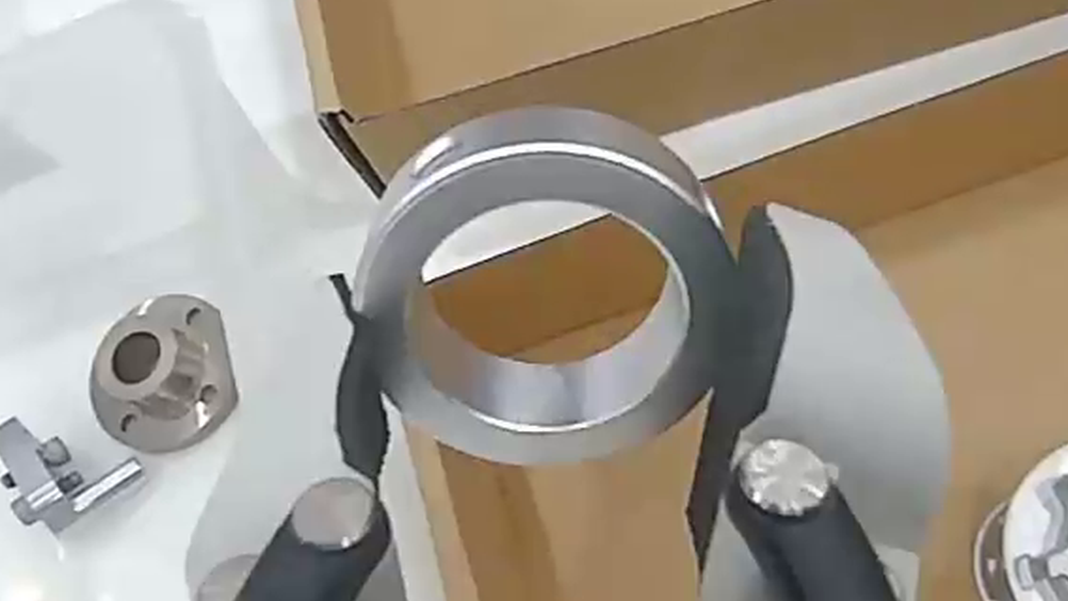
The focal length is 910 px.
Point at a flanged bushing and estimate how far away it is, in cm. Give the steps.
Location: (161, 373)
Opposite edges: (146, 301), (175, 453)
Size in the image = √((175 − 146)² + (453 − 301)²) = 155 px
Actual size ≈ 5.3 cm
Distance = focal length × actual size / size in the image = 910 × 5.3 / 155 = 31.1 cm
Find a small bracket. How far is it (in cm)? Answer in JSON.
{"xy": [48, 481], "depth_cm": 29.4}
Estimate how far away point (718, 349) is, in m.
0.12
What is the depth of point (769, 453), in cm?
8.7
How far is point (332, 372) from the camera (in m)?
0.10
